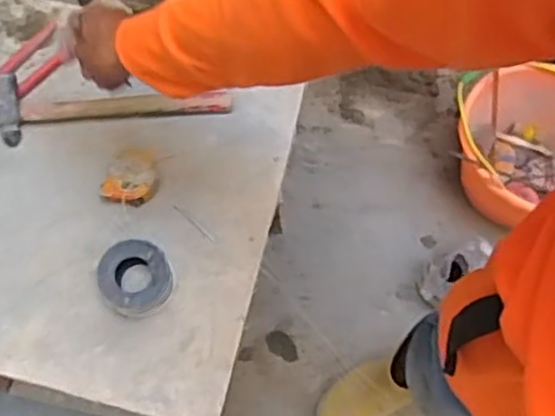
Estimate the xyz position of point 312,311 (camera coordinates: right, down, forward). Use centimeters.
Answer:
(6.8, 20.0, 136.8)

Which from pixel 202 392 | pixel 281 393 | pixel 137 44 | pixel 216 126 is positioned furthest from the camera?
pixel 281 393

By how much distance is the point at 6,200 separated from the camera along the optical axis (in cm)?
89.9

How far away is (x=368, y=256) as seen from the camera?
141.0cm

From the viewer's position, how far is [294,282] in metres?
1.39

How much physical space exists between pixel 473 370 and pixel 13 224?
1.995 feet

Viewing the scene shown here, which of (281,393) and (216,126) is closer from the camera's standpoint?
(216,126)

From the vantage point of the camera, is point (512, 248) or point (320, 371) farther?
point (320, 371)

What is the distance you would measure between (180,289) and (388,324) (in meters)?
0.62

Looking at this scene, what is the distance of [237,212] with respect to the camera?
875mm

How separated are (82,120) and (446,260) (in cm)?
67.2

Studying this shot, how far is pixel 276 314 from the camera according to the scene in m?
1.36

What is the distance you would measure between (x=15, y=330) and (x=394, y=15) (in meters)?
0.63

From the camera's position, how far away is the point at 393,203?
145.2 centimetres

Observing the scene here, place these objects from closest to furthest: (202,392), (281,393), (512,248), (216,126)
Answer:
(512,248) → (202,392) → (216,126) → (281,393)

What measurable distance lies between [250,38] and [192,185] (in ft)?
1.33

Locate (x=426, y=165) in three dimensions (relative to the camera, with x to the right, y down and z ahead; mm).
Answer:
(309, -87, 1481)

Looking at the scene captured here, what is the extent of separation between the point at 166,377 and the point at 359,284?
65.5 centimetres

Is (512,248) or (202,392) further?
(202,392)

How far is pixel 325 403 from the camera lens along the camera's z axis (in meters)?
1.27

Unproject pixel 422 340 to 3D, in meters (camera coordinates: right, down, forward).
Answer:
(0.194, 0.178, 0.960)

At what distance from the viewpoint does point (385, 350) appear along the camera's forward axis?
4.406 feet

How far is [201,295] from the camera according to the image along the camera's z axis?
844 mm
